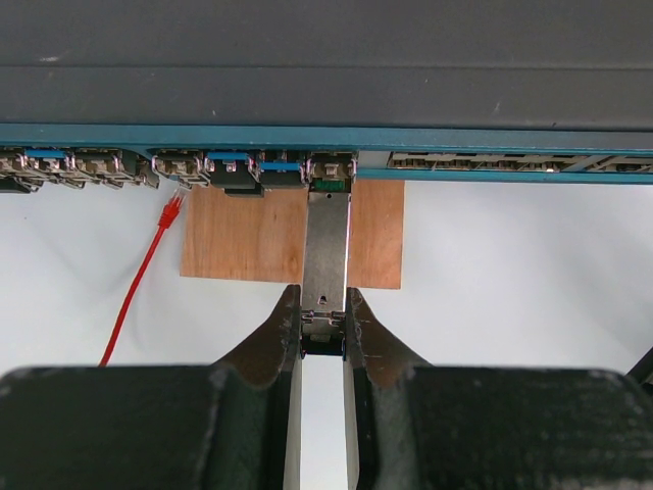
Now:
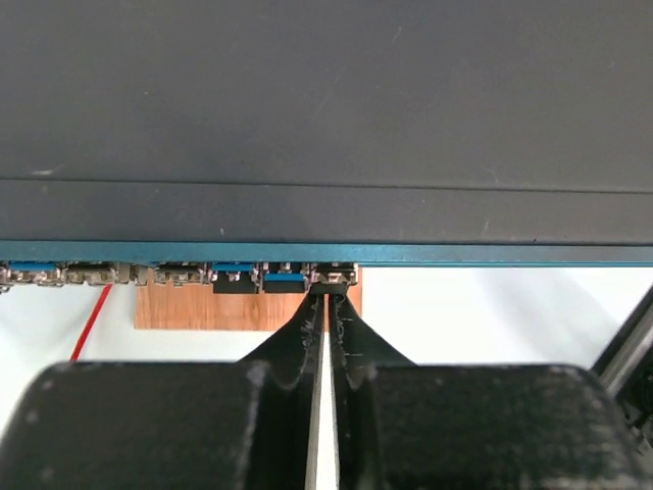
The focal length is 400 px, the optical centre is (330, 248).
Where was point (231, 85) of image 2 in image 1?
out of view
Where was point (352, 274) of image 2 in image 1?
[350, 165]
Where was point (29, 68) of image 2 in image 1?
out of view
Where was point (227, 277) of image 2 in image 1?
[224, 167]
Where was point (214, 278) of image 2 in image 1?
[211, 168]
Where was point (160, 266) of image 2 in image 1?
[159, 154]
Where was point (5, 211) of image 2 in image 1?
[16, 96]
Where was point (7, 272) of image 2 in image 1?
[24, 159]
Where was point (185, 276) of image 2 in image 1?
[182, 165]
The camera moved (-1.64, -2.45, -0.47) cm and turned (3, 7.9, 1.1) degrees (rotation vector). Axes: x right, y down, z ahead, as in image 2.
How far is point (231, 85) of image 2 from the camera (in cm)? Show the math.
Same point in image 1: out of view, so can't triangulate
Depth by eye ~ 11.0 cm
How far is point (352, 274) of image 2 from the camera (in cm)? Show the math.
Same point in image 1: (350, 165)
Lens distortion: small
Without the rotation = (350, 165) rotated by (-3, -7.9, -1.1) degrees = (293, 187)
Disparity in y = 187 - 274 = -87 px
Pixels from centre = 187 - 248 = -61 px
Depth = (focal length * move down - pixels from centre * move ahead) / disparity = (400 * (-2.45) - (-61) * (-0.47)) / (-87) = (-980 - 28.67) / (-87) = -1008.67 / (-87) = 11.6 cm
